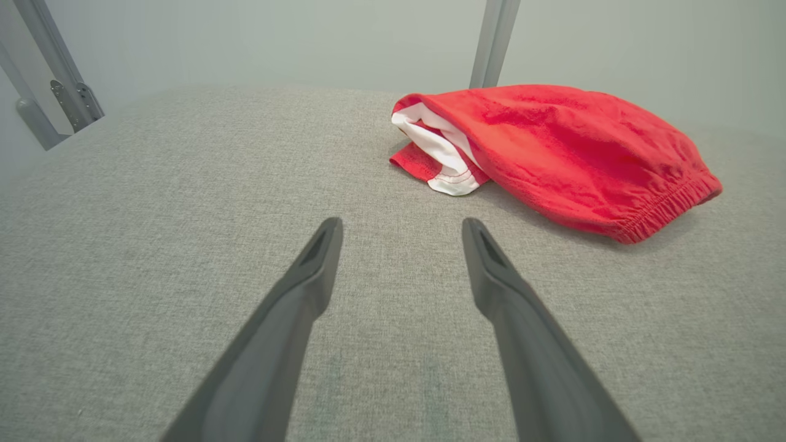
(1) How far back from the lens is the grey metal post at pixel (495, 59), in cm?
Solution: Looks like 67.8 cm.
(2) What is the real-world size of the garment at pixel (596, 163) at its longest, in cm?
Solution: Approximately 23.8 cm.
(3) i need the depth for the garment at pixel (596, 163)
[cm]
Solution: I'd estimate 22.0 cm.
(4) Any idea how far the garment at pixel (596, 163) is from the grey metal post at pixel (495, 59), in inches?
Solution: Best guess: 22.1 in.
